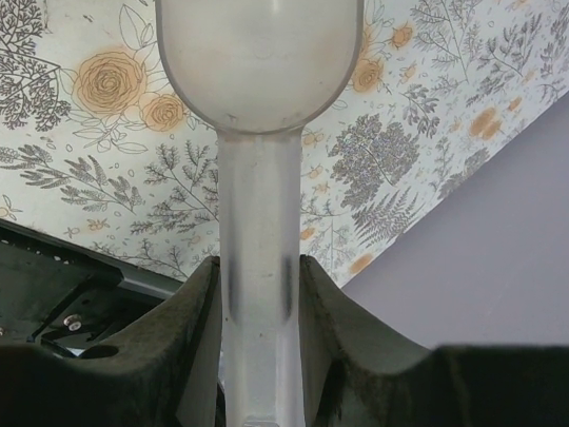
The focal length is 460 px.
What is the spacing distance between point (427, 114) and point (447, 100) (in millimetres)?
26

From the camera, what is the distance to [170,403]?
0.202 feet

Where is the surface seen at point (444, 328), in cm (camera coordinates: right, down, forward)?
(21.3, 15.4, 62.1)

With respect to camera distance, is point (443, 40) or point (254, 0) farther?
point (443, 40)

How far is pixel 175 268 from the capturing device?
1.329 feet

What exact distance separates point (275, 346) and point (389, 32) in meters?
0.288

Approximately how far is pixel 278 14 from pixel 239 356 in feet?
0.316

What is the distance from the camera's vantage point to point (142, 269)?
1.259 ft

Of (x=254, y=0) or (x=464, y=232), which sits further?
(x=464, y=232)

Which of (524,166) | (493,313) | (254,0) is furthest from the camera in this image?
(524,166)

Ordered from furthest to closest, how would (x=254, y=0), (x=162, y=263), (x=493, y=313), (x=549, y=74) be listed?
(x=493, y=313) → (x=549, y=74) → (x=162, y=263) → (x=254, y=0)

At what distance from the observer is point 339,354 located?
0.239 ft

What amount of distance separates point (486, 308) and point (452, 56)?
34.6 centimetres

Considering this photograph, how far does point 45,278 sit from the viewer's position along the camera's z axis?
12.68 inches

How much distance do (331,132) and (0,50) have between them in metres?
0.257

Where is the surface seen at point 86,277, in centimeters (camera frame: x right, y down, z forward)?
(-15.3, 5.0, 34.4)

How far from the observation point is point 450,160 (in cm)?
57.0

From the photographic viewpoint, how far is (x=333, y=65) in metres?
0.110

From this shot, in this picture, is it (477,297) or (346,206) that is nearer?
(346,206)

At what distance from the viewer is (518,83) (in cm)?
53.0

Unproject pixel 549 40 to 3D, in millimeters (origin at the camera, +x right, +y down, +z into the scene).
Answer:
(284, -186, 498)

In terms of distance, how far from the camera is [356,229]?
556 mm

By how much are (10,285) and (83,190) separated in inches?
3.59
